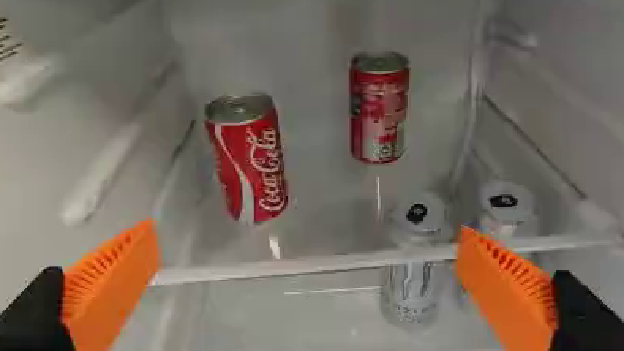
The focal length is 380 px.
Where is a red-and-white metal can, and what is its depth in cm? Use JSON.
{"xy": [242, 124], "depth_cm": 28.4}
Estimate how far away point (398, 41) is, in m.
0.467
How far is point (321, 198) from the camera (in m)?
0.566
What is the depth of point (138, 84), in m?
0.344
